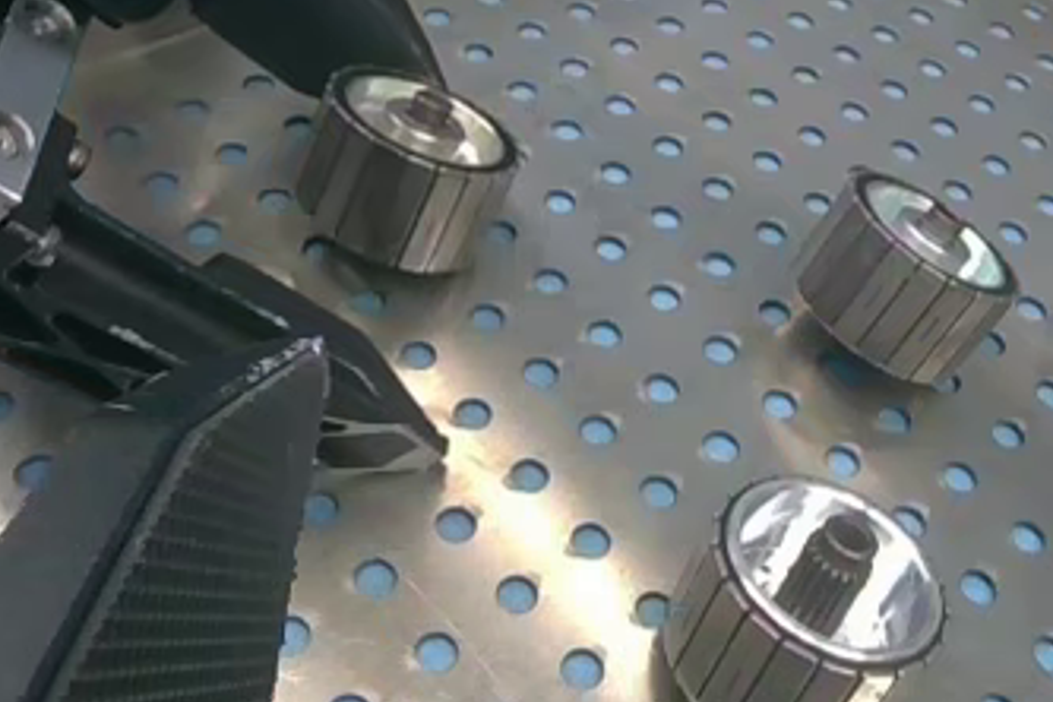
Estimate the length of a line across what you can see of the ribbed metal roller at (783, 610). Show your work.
Actual size ≈ 3.1 cm
Edge pixels: (700, 554), (894, 684)
Apparent size = √((894 - 700)² + (684 - 554)²) = 234 px
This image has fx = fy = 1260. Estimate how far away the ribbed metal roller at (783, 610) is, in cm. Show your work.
Depth = focal length · actual size / apparent size = 1260 · 3.1 / 234 = 16.7 cm
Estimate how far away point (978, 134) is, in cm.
30.1
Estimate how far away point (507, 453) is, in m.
0.213
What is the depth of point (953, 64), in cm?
31.8
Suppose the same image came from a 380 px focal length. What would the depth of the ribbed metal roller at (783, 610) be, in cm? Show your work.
Depth = focal length · actual size / apparent size = 380 · 3.1 / 234 = 5.0 cm
